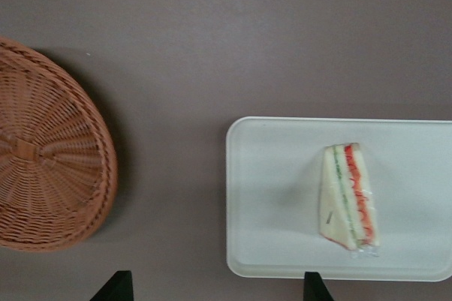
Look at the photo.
- Left or right of the claw is the basket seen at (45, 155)?
= left
- Which side of the fingers is the tray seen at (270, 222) on, and how far over, in centimetres? Positive means right.
= 5.9
- Where is the basket vertically relative to where my hand is pointing, in the wrist camera image, in centimetres? Count up as positive.
= 4.7
- Compute the distance from the fingertips to the sandwich. I need it in centimetres.
= 26.4
